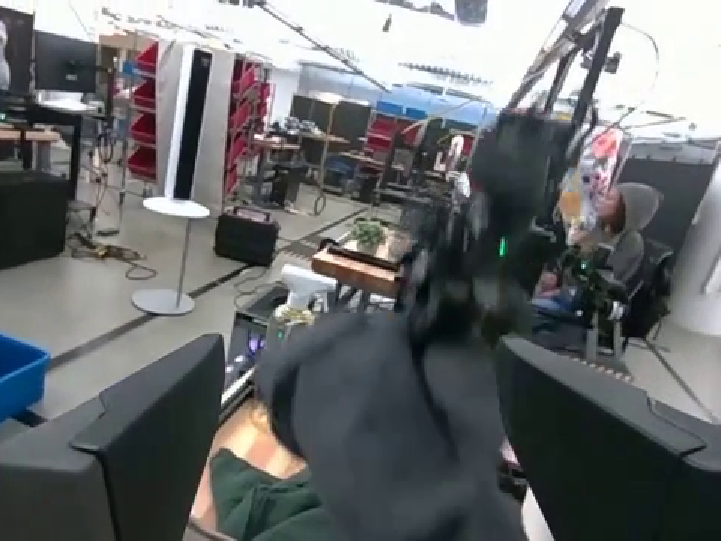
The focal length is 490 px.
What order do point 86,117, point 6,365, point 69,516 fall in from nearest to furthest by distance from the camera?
1. point 69,516
2. point 6,365
3. point 86,117

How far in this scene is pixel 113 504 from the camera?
2.31 inches

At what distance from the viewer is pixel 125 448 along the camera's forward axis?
0.06 metres

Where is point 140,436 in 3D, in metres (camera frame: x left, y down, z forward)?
(0.031, 0.023, 0.065)

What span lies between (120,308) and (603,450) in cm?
312.3

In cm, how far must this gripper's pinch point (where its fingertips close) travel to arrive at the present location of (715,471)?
6.5

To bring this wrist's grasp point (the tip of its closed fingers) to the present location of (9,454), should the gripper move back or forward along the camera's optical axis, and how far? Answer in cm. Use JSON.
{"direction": "back", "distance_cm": 5.5}

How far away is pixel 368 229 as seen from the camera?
6.924 ft

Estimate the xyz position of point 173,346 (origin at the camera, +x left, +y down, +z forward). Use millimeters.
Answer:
(1023, 414, 2573)

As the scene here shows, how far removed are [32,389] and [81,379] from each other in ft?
0.87

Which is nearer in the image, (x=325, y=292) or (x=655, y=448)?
(x=655, y=448)

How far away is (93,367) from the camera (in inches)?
86.31

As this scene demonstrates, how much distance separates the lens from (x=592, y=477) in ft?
0.25

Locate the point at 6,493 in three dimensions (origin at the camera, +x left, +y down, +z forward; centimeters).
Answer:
(3.2, 2.0, 4.0)

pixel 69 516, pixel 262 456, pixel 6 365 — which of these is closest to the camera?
pixel 69 516

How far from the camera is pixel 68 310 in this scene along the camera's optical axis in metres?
2.63

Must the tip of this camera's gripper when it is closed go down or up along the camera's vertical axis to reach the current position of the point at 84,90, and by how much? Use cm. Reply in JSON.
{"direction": "up", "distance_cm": 156.4}

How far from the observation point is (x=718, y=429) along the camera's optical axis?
0.07 m

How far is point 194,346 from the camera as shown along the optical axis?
93 mm

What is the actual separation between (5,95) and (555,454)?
442.9cm

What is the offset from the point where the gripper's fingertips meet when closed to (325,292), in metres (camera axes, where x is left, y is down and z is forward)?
(0.055, 0.013, 0.626)

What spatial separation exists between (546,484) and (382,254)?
197.7 centimetres

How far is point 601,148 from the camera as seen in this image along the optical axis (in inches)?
150.58

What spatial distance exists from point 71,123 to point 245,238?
1692 mm

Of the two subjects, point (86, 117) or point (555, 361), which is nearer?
point (555, 361)

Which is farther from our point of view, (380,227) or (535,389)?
(380,227)

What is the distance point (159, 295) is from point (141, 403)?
10.738 ft
